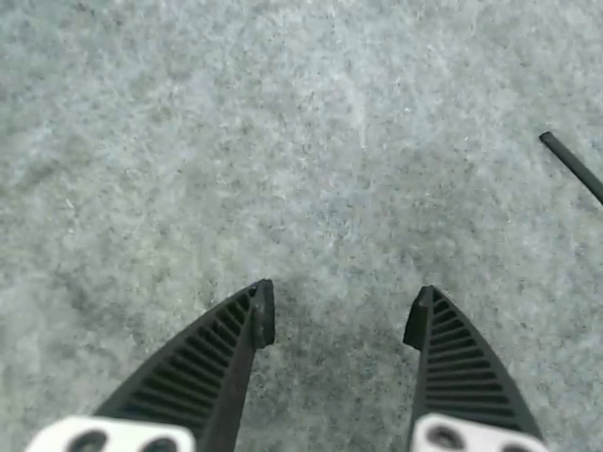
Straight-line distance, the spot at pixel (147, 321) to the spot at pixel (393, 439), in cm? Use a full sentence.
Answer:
As the crow flies, the spot at pixel (147, 321) to the spot at pixel (393, 439) is 8.9 cm.
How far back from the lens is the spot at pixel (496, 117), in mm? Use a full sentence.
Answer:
In camera coordinates, the spot at pixel (496, 117) has a depth of 178 mm.
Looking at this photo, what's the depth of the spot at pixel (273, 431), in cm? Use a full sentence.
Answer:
Looking through the camera, the spot at pixel (273, 431) is about 13.3 cm away.
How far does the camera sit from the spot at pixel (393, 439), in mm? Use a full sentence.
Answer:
Along the camera's viewing axis, the spot at pixel (393, 439) is 142 mm out.
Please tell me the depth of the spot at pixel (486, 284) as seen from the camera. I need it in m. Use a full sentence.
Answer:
The range from the camera to the spot at pixel (486, 284) is 0.163 m.
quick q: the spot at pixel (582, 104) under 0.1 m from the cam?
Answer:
No
